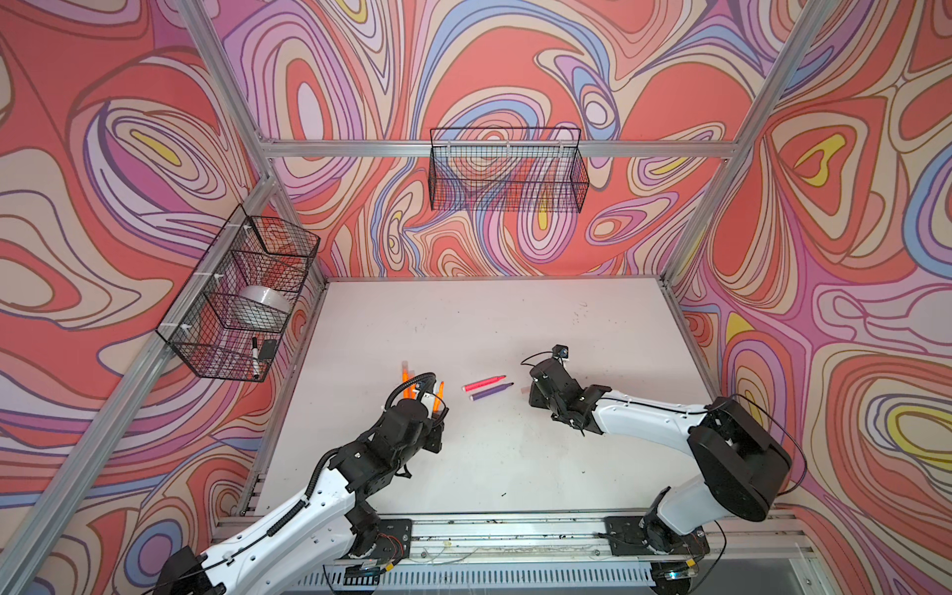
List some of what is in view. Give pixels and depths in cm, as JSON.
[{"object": "aluminium front rail", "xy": [537, 536], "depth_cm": 75.9}, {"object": "white tape roll", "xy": [266, 299], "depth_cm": 74.7}]
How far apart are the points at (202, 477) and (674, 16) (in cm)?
135.0
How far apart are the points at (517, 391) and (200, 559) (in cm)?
69.0
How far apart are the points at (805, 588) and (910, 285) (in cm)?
59.4
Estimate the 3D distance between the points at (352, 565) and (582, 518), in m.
0.48
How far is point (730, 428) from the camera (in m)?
0.51
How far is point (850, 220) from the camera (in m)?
0.67
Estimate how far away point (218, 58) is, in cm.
75.6
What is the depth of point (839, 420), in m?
0.68
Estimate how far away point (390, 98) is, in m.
0.86
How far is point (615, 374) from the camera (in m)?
1.01
